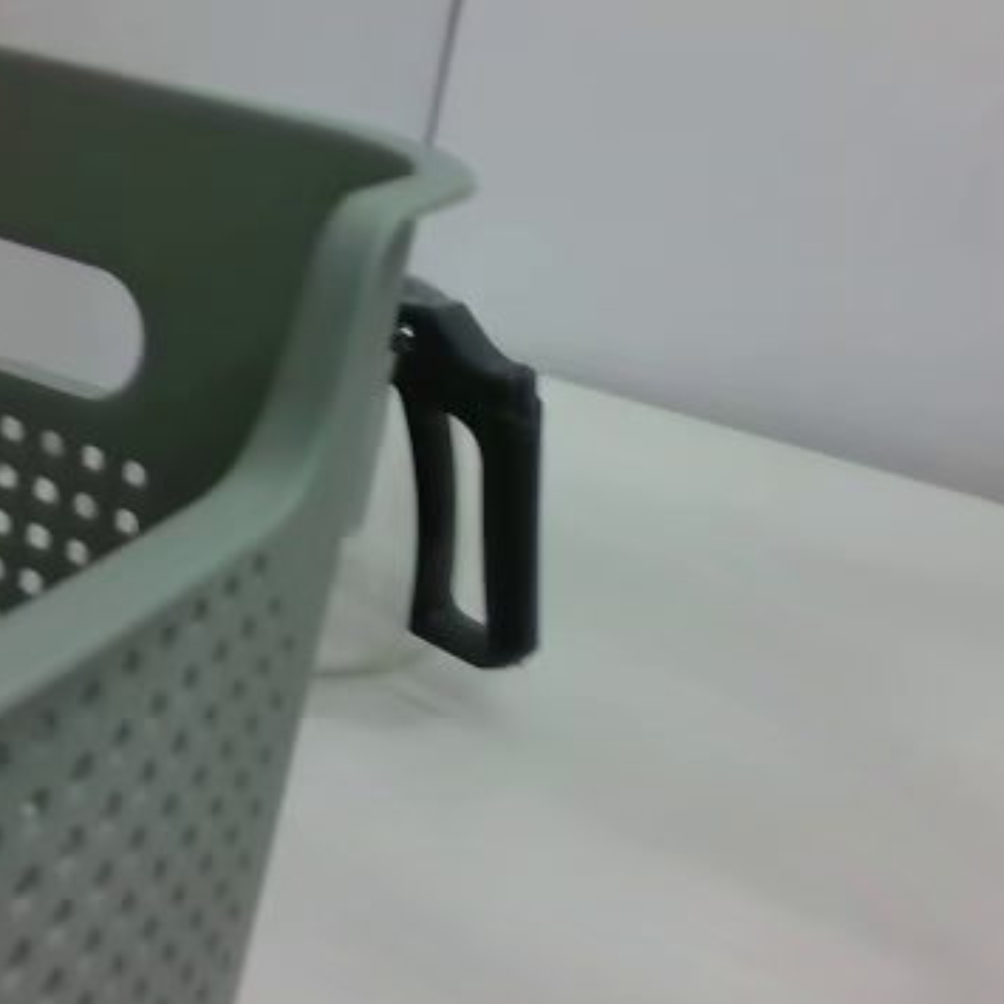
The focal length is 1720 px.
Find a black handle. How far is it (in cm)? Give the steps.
Pixel: (451, 371)
Endpoints: (466, 309), (466, 660)
Size in the image = 660 - 309 = 351 px
True size ≈ 10.3 cm
Distance from the camera = focal length · true size / size in the image = 1720 · 10.3 / 351 = 50.5 cm
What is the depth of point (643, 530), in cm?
70.1
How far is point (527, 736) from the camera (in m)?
0.516
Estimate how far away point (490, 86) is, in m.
0.879
